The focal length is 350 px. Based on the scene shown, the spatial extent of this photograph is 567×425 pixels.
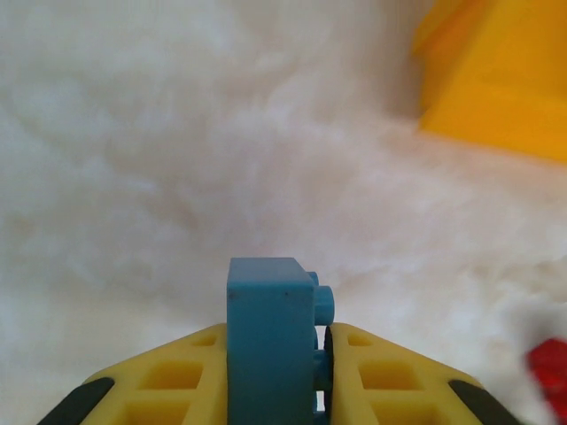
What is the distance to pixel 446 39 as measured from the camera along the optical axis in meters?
0.156

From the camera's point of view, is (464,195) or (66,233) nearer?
(66,233)

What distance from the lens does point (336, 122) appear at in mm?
172

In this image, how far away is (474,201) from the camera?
7.00 inches

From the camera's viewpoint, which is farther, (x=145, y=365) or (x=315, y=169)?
(x=315, y=169)

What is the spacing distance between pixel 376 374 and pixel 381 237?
0.106 metres

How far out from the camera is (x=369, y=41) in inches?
7.05

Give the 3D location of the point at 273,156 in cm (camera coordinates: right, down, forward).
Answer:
(-0.2, -2.8, 16.6)

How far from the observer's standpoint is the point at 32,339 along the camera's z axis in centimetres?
14.5

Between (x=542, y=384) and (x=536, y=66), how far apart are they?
0.536 feet

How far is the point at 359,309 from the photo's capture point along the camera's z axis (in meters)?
0.164

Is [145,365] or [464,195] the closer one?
[145,365]

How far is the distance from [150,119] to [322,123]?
0.081 meters

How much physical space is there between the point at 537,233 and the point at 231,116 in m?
0.168

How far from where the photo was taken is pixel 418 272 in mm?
170

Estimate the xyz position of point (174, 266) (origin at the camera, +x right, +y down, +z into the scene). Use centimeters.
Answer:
(-4.6, 2.3, 15.5)

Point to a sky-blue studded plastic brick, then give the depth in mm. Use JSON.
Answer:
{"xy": [266, 337], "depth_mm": 70}

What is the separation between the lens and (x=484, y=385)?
0.169 meters
